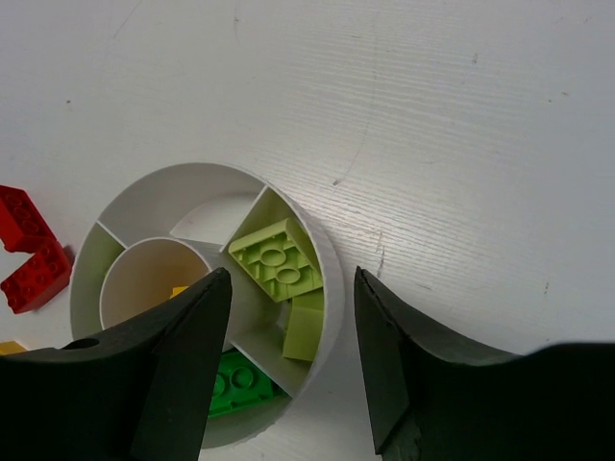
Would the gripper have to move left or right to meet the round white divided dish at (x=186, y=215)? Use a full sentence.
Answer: The side of the gripper that the round white divided dish at (x=186, y=215) is on is the left.
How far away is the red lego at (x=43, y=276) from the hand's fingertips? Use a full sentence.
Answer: The red lego at (x=43, y=276) is located 10.4 inches from the end effector's fingertips.
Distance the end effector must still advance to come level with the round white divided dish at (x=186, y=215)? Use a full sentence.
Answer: Along the gripper's pointing direction, the round white divided dish at (x=186, y=215) lies ahead of the fingertips by 4.2 inches.
